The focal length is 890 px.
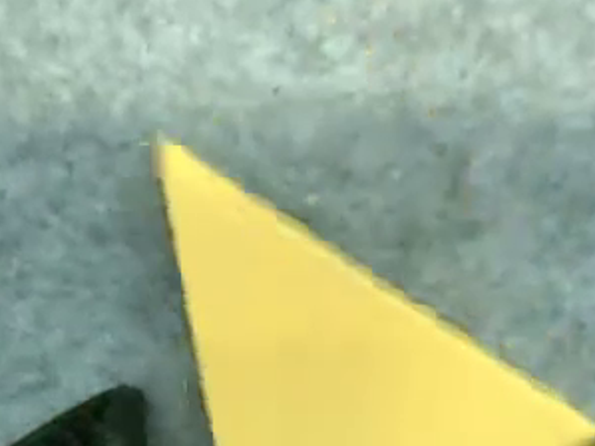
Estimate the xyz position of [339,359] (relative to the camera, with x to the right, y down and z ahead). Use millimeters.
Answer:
(5, 16, 105)

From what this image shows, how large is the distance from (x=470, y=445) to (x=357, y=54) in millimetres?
48

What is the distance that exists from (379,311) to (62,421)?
0.130 feet

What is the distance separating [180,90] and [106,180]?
0.01 metres

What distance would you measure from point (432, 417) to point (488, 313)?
0.01 meters

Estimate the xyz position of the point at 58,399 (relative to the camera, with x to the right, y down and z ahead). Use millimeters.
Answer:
(-31, 23, 113)

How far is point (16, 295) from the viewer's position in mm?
109

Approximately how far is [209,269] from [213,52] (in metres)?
0.03

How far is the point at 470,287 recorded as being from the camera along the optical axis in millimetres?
113

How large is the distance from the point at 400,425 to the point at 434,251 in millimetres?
21

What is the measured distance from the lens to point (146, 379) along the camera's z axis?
0.11m

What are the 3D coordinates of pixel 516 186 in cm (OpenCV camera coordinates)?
(2.6, -0.4, 11.0)

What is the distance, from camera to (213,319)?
0.10 m

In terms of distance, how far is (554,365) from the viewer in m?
0.12

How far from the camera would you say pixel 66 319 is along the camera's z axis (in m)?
0.11

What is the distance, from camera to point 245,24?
102 mm

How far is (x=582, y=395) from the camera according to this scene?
0.12 metres

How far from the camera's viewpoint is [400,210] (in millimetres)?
110
